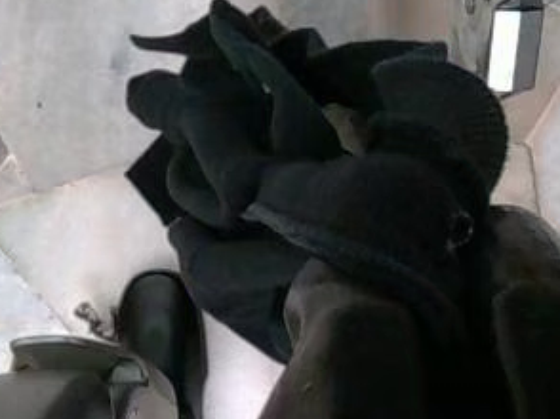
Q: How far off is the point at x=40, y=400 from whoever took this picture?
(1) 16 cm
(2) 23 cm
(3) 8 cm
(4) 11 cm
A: 2
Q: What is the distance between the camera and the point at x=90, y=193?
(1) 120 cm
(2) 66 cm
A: 2
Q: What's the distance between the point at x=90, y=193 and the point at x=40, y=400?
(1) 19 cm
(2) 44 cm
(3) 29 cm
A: 2
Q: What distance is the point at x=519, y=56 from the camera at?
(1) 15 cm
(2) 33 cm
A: 2
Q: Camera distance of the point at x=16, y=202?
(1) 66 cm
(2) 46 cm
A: 1
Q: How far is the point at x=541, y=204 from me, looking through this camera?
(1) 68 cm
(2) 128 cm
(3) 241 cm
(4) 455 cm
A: 1
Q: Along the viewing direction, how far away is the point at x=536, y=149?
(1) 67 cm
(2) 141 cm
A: 1
